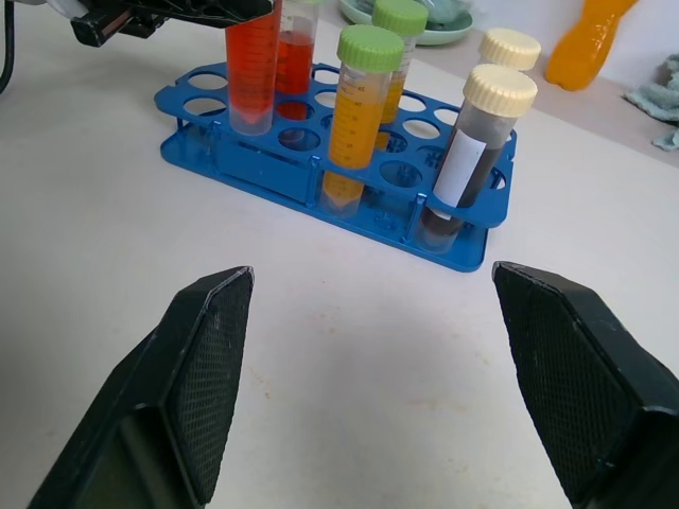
Estimate depth: the surface at x=162, y=343. Reply in plain English. The surface at x=162, y=343 sits 2.5 inches from the camera.
What depth would a depth sensor at the camera report for the surface at x=289, y=227? Reply in plain English. Relative to the camera, the surface at x=289, y=227 sits at a depth of 11.0 inches.
Say the depth of the surface at x=341, y=445. Reply in plain English. The surface at x=341, y=445 appears at a camera distance of 7.5 inches.
